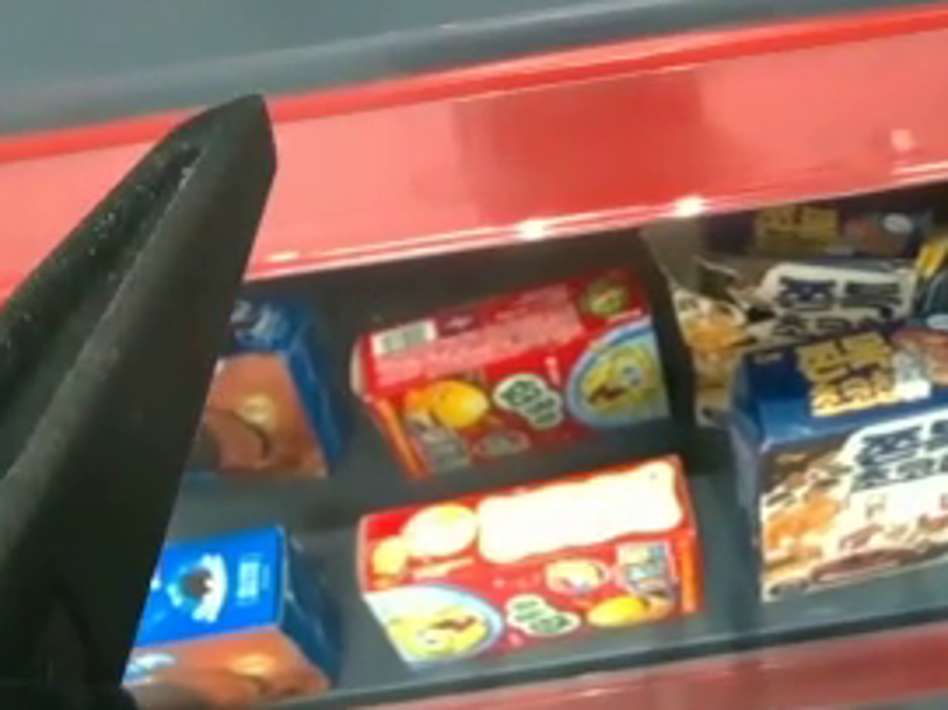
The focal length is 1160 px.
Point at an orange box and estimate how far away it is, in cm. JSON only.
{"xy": [529, 564], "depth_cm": 49.7}
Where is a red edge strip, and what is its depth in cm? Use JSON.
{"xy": [701, 124], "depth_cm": 25.8}
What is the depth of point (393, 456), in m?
0.610
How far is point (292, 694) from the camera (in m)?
0.530
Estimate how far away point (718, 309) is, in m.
0.529
